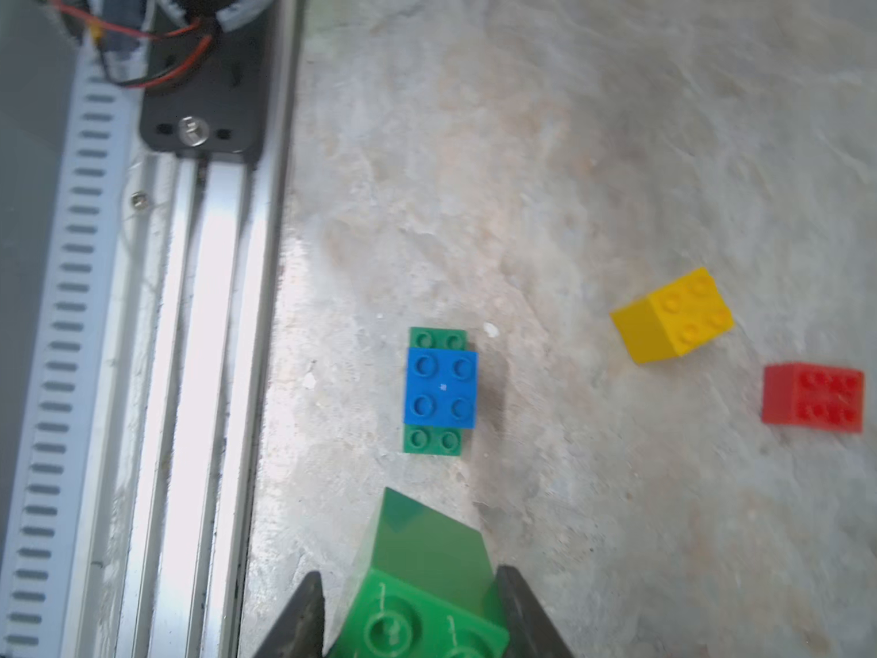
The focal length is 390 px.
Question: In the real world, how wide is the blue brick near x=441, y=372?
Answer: 3.3cm.

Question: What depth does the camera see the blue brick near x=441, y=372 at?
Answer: 18.2cm.

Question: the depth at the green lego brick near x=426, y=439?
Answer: 20.2cm.

